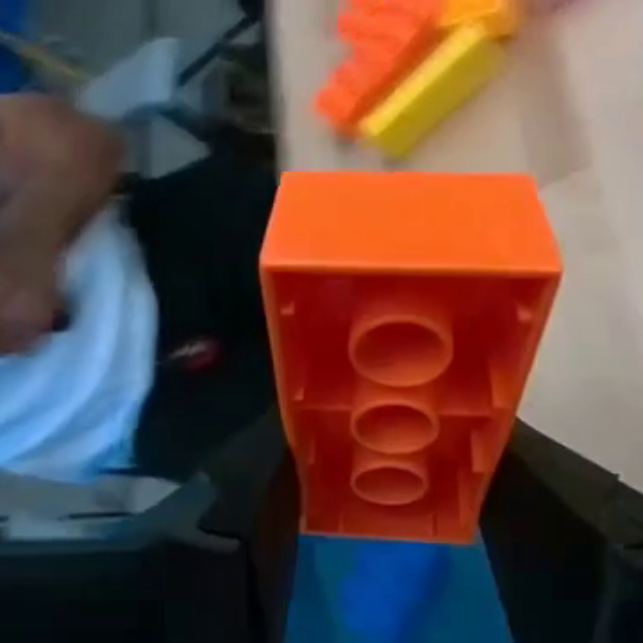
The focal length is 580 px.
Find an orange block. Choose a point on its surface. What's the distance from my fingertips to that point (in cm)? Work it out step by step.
Where the fingertips would meet: at (393, 425), depth ≈ 10.9 cm
Orange block: at (411, 261), depth ≈ 6.4 cm
Forward = object depth - fingertip depth = 6.4 - 10.9 = -4.5 cm
Right of the fingertips ≈ -0.2 cm
Down from the fingertips ≈ -2.6 cm
Total distance = √(forward² + right² + down²) = √((-4.5)² + (-0.2)² + (-2.6)²) = 5.2 cm
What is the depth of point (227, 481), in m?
0.071
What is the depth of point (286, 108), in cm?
40.3
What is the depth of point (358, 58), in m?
0.330
